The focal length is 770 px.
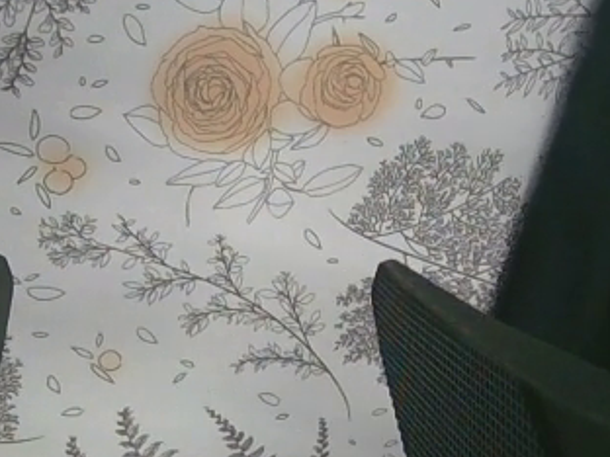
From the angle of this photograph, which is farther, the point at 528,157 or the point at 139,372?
the point at 528,157

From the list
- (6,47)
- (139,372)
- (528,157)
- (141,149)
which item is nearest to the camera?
(6,47)

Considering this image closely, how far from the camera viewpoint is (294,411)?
275 mm

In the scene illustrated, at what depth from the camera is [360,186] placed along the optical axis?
0.836ft

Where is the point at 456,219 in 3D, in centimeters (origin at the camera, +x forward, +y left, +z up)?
(27.2, -5.1, 0.3)

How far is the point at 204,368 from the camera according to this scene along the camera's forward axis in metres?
0.26

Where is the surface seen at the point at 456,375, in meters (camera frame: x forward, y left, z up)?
(0.107, -0.020, -0.019)

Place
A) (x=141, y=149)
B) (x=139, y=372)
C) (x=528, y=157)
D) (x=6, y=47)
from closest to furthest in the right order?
(x=6, y=47) → (x=141, y=149) → (x=139, y=372) → (x=528, y=157)

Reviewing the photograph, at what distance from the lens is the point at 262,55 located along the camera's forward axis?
8.99 inches

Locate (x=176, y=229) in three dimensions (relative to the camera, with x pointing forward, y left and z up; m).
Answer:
(0.237, 0.040, 0.000)

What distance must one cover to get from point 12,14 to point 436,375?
0.497ft

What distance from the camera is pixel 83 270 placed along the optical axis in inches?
9.05

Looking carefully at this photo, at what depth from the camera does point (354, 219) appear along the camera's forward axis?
258 millimetres

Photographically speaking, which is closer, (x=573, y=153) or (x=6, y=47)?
(x=6, y=47)

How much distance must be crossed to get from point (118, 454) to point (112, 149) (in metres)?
0.10

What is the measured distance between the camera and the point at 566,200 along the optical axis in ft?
0.92

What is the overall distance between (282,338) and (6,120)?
0.12m

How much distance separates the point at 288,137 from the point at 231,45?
34mm

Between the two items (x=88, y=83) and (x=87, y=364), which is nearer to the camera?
(x=88, y=83)

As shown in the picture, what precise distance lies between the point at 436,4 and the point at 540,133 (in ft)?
0.20

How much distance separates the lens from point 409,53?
246 millimetres

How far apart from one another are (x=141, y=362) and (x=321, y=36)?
11.8 centimetres

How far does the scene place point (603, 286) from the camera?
29.2 centimetres
